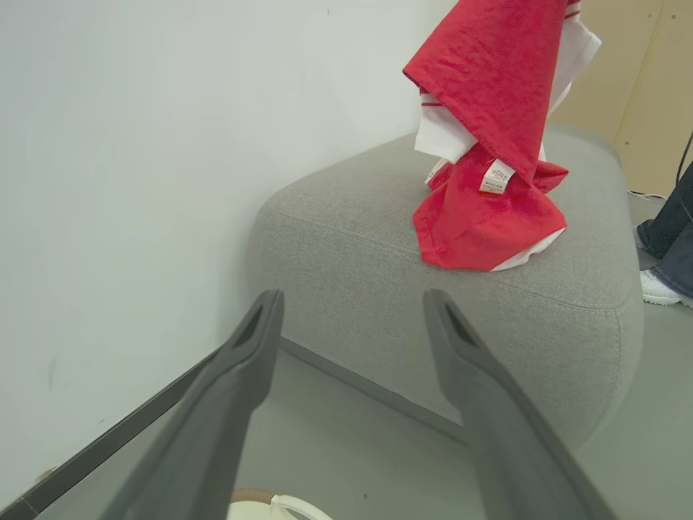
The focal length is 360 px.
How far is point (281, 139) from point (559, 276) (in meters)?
0.48

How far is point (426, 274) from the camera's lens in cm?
40.8

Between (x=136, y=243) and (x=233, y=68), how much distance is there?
10.87 inches

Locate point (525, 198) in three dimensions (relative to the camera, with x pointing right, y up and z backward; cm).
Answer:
(19.3, 6.7, -36.9)

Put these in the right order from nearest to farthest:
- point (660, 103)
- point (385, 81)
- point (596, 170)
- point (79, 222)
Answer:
point (79, 222) → point (596, 170) → point (385, 81) → point (660, 103)

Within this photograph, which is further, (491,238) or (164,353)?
(164,353)

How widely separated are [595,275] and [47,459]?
71.2cm

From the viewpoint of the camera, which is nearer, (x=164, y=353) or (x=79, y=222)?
(x=79, y=222)

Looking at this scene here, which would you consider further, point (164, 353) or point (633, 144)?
point (633, 144)

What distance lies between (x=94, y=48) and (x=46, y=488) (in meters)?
0.55

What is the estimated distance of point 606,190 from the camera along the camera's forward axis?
1.849ft

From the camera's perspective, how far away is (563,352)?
1.138 feet

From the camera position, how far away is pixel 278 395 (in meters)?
0.63

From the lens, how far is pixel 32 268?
0.38 m

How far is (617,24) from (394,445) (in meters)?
1.82

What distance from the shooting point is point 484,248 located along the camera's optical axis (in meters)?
0.37

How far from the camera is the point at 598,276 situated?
35.7 cm

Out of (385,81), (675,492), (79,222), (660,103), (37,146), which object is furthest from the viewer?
(660,103)

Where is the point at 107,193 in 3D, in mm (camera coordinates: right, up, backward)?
(-281, 78, -413)

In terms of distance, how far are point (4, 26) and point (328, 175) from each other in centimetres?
41.2

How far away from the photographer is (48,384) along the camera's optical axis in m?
0.43

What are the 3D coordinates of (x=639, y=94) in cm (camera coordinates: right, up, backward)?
(125.7, 70.8, -138.6)

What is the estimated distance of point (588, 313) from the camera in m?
0.34
